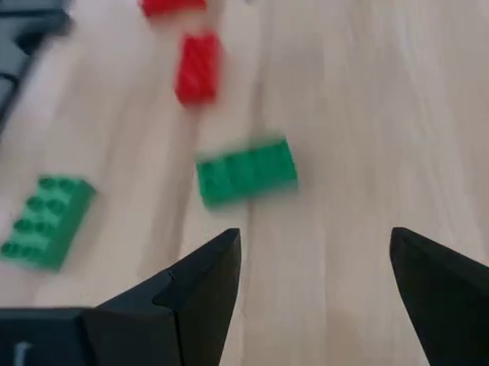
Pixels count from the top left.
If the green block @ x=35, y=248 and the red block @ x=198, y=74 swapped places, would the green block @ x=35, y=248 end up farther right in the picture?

yes

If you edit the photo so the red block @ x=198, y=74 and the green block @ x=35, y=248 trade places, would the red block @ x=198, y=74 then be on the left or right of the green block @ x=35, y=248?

left

